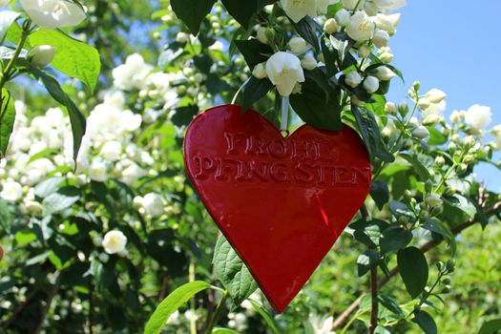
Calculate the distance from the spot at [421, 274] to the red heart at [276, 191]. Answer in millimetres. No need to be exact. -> about 115 mm
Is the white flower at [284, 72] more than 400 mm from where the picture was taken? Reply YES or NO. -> YES
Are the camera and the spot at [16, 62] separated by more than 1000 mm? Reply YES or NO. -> NO
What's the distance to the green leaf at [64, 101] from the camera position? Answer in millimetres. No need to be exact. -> about 558 mm
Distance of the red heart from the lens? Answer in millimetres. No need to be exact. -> about 588 mm
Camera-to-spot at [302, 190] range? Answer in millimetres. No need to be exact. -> about 595 mm
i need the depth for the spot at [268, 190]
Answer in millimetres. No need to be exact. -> about 585 mm
